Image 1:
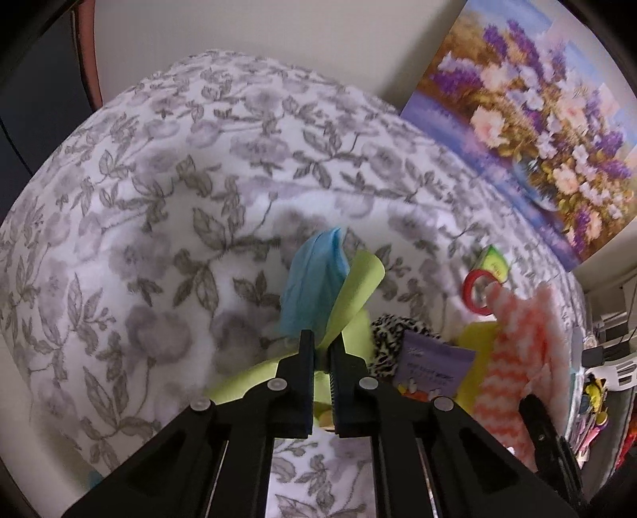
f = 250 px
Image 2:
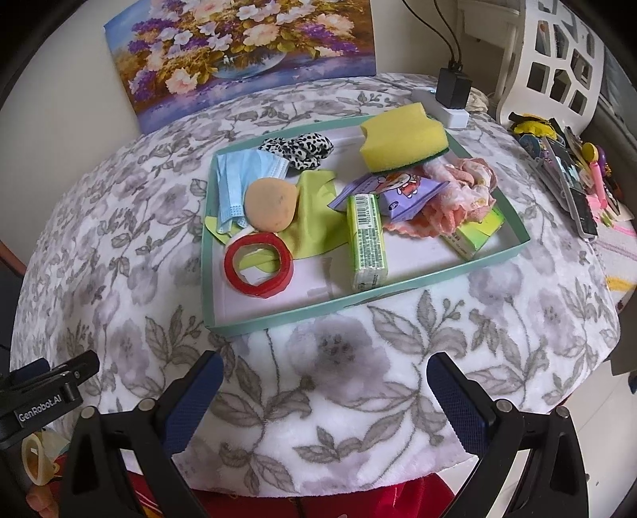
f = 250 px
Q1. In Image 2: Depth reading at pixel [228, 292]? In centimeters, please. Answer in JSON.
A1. {"answer_cm": 20.5}

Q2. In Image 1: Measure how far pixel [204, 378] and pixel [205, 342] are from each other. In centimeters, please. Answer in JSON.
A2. {"answer_cm": 3.0}

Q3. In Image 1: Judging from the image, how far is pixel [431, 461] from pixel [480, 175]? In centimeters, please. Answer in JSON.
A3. {"answer_cm": 51.2}

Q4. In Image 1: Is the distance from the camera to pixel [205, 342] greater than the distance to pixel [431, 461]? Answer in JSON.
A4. {"answer": true}

